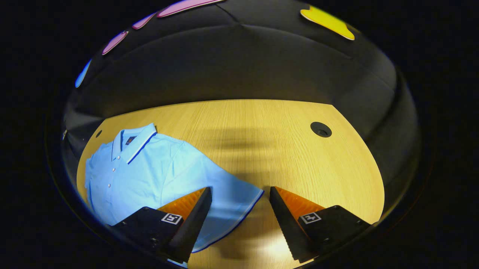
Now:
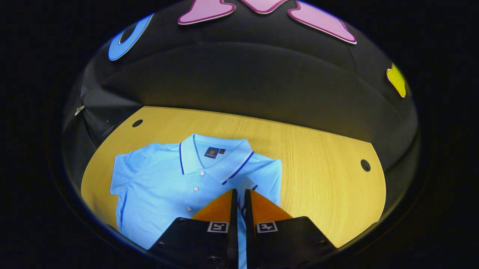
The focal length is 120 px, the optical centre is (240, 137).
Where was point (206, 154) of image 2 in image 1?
[126, 143]
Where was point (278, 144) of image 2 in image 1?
[181, 122]
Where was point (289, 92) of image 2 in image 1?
[177, 68]
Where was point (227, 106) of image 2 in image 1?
[146, 100]
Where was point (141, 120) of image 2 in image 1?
[101, 130]
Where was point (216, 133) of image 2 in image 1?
[137, 126]
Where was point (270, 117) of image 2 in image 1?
[181, 99]
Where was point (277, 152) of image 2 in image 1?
[176, 130]
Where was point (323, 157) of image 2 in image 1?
[235, 125]
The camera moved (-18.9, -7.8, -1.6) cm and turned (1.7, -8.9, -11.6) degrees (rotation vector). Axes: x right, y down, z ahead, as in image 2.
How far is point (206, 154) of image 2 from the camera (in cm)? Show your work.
Same point in image 1: (126, 143)
Lens distortion: too large to triangulate
Estimated depth ≈ 26.5 cm
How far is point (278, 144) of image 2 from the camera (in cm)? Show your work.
Same point in image 1: (181, 122)
Lens distortion: too large to triangulate
Estimated depth ≈ 30.0 cm
